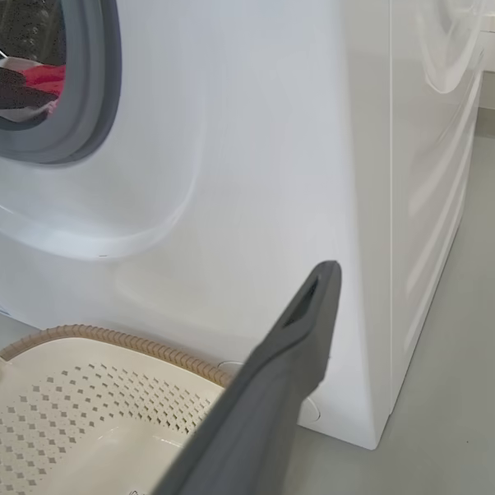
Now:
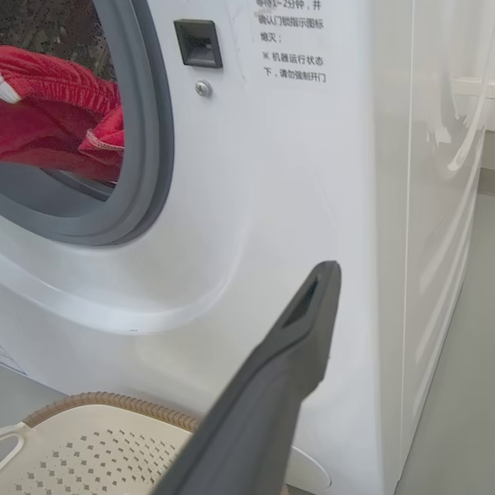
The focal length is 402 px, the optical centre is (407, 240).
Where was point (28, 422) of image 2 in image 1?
[3, 355]
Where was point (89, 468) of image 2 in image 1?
[73, 403]
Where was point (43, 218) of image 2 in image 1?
out of view
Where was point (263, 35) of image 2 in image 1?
out of view
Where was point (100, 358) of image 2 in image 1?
[75, 290]
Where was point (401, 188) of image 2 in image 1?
[383, 74]
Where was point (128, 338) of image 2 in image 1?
[99, 266]
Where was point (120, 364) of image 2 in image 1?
[96, 296]
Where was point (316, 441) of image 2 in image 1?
hidden
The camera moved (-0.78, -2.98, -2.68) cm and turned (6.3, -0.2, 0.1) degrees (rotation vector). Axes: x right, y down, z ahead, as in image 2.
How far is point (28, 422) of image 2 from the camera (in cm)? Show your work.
Same point in image 1: (3, 355)
Lens distortion: too large to triangulate
Estimated depth ≈ 37.5 cm
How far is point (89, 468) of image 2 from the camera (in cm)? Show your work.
Same point in image 1: (73, 403)
Lens distortion: too large to triangulate
Estimated depth ≈ 43.0 cm
